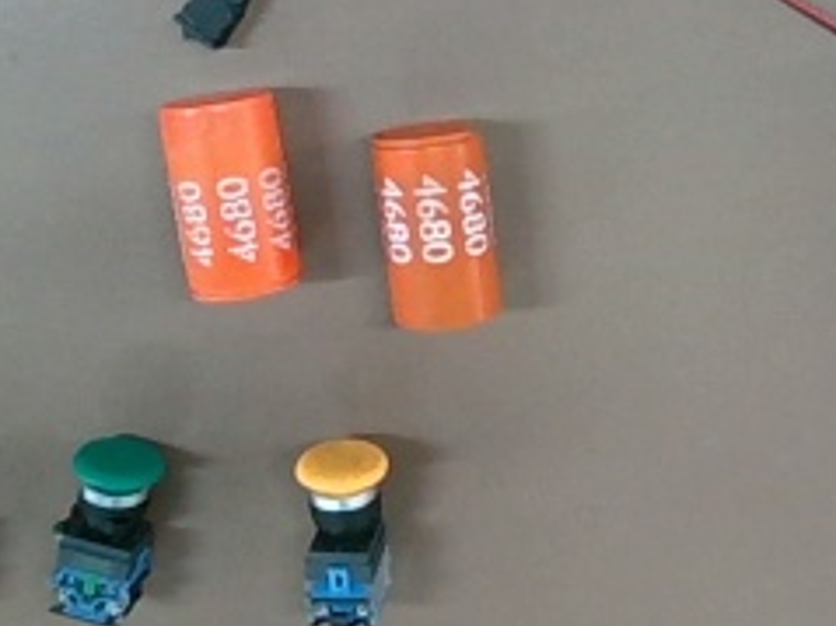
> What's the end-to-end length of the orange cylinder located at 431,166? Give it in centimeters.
8.4 cm
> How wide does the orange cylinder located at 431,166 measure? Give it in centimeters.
4.4 cm
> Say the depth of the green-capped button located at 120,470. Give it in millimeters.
586 mm
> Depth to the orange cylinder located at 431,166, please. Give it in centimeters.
53.9 cm
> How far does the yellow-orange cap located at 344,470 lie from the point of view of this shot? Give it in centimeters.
57.9 cm
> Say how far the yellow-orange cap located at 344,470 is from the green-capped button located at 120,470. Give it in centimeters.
9.9 cm
